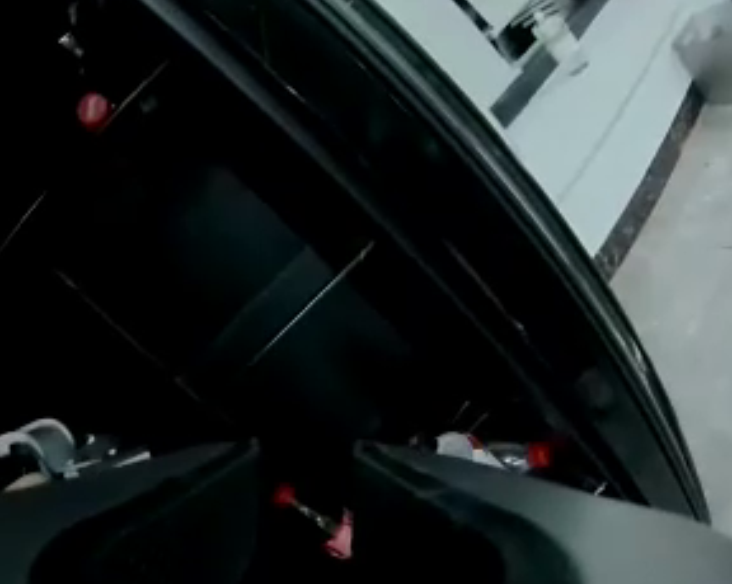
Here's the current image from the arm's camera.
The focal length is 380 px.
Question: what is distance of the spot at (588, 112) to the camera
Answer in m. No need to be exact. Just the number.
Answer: 0.94

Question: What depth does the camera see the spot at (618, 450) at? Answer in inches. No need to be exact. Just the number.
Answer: 11

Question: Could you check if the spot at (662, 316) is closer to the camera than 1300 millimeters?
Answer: yes

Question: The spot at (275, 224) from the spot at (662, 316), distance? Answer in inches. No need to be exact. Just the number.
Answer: 34

